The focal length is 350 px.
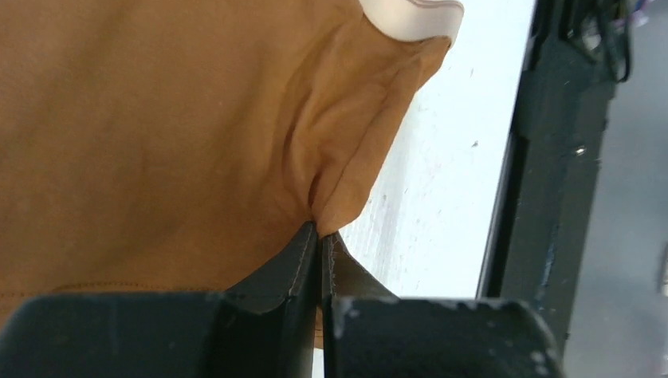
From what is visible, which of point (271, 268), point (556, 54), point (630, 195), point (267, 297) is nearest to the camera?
point (267, 297)

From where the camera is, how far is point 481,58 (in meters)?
0.244

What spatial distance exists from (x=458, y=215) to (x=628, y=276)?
359mm

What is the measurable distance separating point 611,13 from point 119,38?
42.4cm

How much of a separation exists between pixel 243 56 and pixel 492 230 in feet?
0.763

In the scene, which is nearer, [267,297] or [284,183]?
[267,297]

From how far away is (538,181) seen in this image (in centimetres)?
30.0

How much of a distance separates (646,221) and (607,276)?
124 mm

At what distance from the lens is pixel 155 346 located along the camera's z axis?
0.030 m

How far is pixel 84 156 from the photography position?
128 mm

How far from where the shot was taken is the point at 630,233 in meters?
0.425

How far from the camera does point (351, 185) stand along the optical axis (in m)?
0.154

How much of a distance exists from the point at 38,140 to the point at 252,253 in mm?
91

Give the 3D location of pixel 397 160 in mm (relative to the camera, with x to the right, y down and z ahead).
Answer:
(39, -17, 211)

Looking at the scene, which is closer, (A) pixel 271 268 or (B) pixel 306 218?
(A) pixel 271 268

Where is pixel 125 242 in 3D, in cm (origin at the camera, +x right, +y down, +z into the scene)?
(-8.5, 2.2, 13.8)

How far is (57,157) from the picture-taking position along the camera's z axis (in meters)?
0.124

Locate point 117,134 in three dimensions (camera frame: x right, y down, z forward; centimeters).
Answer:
(-8.4, -2.1, 13.3)

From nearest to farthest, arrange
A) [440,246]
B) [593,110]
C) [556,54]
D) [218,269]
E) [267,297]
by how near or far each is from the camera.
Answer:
[267,297] → [218,269] → [440,246] → [556,54] → [593,110]

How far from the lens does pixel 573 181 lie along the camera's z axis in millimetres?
330

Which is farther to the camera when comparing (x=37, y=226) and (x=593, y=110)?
(x=593, y=110)

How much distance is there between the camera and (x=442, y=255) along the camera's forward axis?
0.791 ft

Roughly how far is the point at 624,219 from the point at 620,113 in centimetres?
13.0
